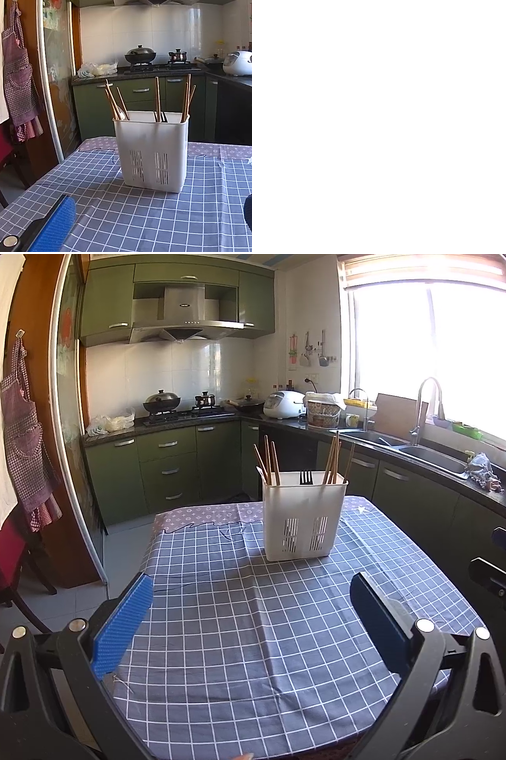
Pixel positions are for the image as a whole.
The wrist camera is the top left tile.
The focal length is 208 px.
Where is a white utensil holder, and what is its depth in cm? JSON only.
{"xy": [151, 151], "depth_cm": 39.9}
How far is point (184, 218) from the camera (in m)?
0.360
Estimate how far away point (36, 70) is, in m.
1.161
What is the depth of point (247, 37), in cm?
184.8
